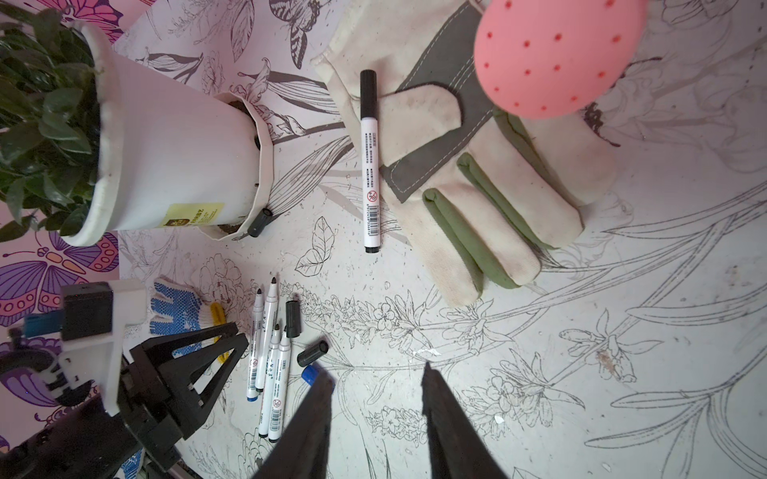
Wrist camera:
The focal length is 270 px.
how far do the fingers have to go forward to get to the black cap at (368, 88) about 6.9 inches
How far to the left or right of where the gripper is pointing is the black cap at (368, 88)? left 0.1 inches
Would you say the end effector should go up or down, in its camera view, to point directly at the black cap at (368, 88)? up
